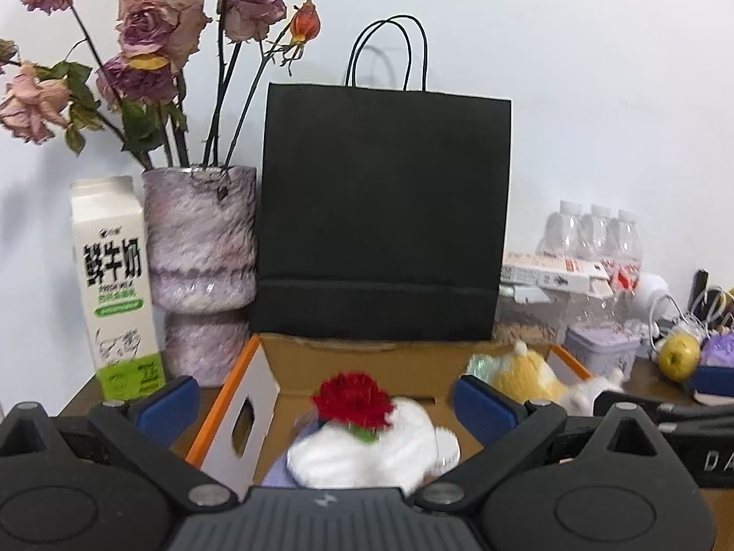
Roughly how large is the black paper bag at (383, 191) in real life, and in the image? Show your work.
True span ~ 25.8 cm
Opposite edges: (373, 341), (390, 89)
Span in pixels = sqrt((390 - 373)**2 + (341 - 89)**2) = 253 px
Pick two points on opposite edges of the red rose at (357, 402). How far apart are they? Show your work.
True span ~ 5.2 cm
Opposite edges: (320, 387), (389, 416)
Span in pixels = sqrt((389 - 320)**2 + (416 - 387)**2) = 75 px
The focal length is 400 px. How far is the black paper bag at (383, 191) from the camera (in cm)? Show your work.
Depth = focal length * true span / span in pixels = 400 * 25.8 / 253 = 40.8 cm
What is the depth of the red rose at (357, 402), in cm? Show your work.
Depth = focal length * true span / span in pixels = 400 * 5.2 / 75 = 27.7 cm
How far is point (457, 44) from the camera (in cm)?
43.7
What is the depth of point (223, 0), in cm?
25.7
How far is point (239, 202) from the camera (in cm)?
38.8
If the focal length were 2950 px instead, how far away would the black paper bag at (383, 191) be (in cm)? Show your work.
Depth = focal length * true span / span in pixels = 2950 * 25.8 / 253 = 300.8 cm
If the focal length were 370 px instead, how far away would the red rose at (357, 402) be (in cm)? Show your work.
Depth = focal length * true span / span in pixels = 370 * 5.2 / 75 = 25.7 cm
